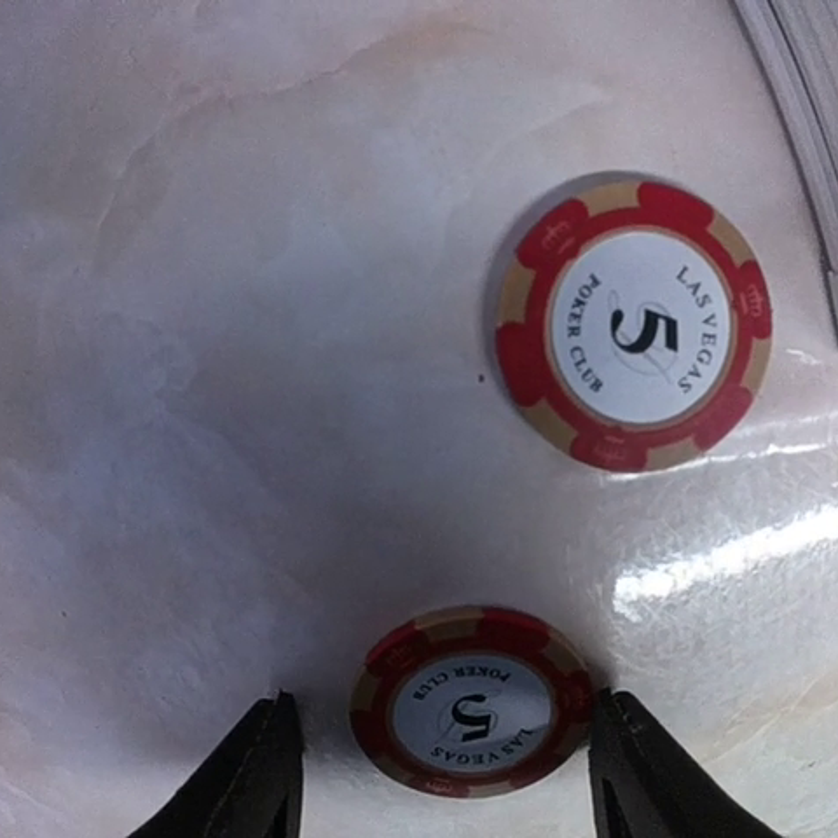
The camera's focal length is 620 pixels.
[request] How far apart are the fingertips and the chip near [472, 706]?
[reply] 7 mm
